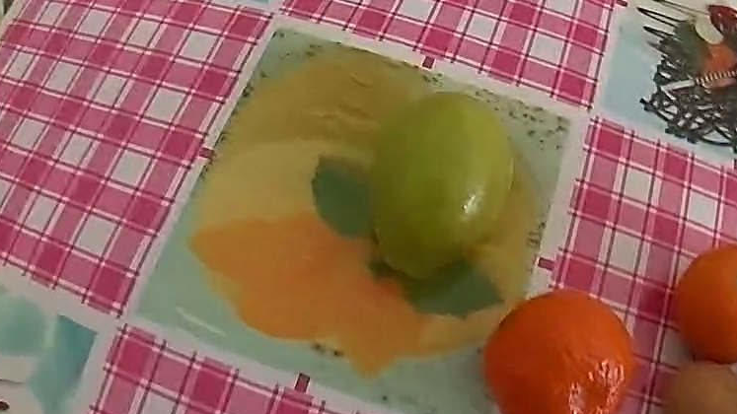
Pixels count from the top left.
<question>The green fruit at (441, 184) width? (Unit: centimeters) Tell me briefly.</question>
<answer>The span of the green fruit at (441, 184) from edge to edge is 3.9 centimeters.</answer>
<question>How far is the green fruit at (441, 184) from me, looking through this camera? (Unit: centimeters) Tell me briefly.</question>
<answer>The distance from the camera to the green fruit at (441, 184) is 16.1 centimeters.</answer>
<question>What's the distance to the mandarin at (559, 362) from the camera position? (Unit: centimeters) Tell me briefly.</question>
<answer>The camera is separated from the mandarin at (559, 362) by 14.5 centimeters.</answer>
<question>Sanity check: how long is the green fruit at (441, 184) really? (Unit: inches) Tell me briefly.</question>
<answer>Judging from the image, the green fruit at (441, 184) is about 2.2 inches long.</answer>
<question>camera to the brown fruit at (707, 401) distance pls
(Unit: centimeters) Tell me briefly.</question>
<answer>The brown fruit at (707, 401) lies at roughly 16.1 centimeters from the camera.</answer>
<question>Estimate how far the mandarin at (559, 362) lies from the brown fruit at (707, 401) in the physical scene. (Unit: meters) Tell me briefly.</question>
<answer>Between the brown fruit at (707, 401) and the mandarin at (559, 362), the distance is 0.052 meters.</answer>
